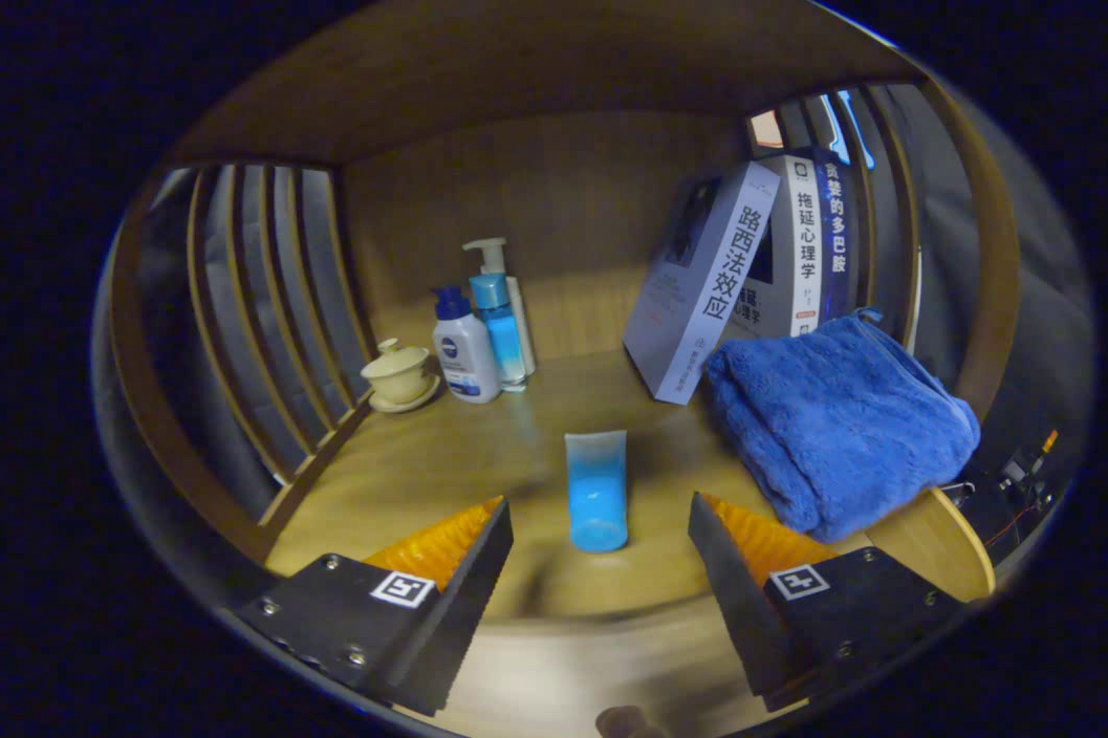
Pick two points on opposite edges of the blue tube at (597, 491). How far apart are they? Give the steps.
True size ≈ 3.4 cm
Edges: (567, 492), (627, 491)
Size in pixels = sqrt((627 - 567)^2 + (492 - 491)^2) = 60 px
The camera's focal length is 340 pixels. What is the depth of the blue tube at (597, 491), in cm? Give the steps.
Distance = focal length * true size / size in pixels = 340 * 3.4 / 60 = 19.3 cm
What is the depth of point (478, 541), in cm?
10.1
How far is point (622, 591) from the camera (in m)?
0.141
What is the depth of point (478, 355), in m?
0.321
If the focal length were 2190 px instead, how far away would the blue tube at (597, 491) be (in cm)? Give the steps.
Distance = focal length * true size / size in pixels = 2190 * 3.4 / 60 = 124.1 cm
